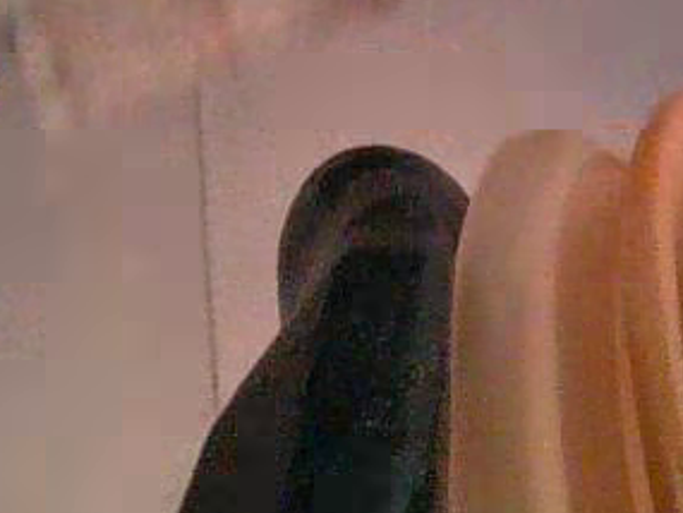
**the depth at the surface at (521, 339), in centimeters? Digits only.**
7.3

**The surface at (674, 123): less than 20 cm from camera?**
yes

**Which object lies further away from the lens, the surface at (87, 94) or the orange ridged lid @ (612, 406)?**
surface at (87, 94)

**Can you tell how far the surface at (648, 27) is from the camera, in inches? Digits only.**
28.6

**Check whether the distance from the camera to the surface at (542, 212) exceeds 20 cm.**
no

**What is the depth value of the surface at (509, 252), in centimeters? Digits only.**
7.9

